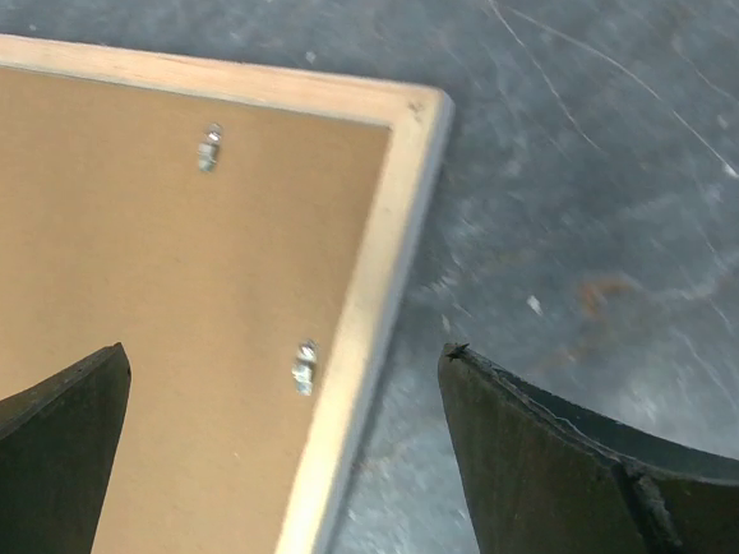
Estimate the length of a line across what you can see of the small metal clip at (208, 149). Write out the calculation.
True span: about 2.3 cm
Edge pixels: (204, 171), (213, 124)
Span in the image = sqrt((213 - 204)^2 + (171 - 124)^2) = 48 px
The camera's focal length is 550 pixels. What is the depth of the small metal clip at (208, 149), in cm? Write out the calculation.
Depth = focal length * true span / span in the image = 550 * 2.3 / 48 = 26.4 cm
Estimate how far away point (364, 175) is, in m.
0.228
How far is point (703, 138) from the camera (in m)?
0.180
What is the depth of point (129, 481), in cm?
29.3
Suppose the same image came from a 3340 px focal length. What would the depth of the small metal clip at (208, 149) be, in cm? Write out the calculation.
Depth = focal length * true span / span in the image = 3340 * 2.3 / 48 = 160.0 cm
